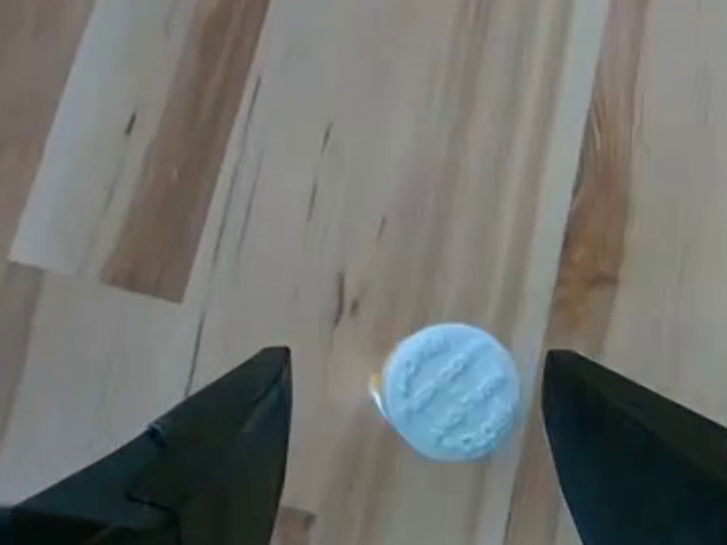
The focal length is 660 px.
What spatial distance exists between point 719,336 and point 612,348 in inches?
1.11

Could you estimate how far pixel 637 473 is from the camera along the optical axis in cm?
7.7

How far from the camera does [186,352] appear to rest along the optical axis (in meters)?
0.16

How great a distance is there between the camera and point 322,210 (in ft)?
0.54

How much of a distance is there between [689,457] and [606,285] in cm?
10.1

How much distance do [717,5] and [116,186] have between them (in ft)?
0.55

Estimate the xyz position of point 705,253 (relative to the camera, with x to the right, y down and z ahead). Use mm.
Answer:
(88, -5, 167)

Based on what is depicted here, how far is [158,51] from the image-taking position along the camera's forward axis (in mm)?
170

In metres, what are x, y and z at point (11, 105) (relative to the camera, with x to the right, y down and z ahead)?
(-0.090, -0.043, 0.167)

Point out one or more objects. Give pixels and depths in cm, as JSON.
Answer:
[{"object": "white-capped bottle", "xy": [447, 390], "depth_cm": 8.6}]

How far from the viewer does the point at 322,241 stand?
0.539 ft

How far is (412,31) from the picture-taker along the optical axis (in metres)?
0.17

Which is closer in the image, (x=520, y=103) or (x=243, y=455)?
(x=243, y=455)

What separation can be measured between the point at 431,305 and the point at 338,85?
0.203 feet

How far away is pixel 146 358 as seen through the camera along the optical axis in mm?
159

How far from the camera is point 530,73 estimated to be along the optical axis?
172mm

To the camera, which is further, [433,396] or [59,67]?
[59,67]
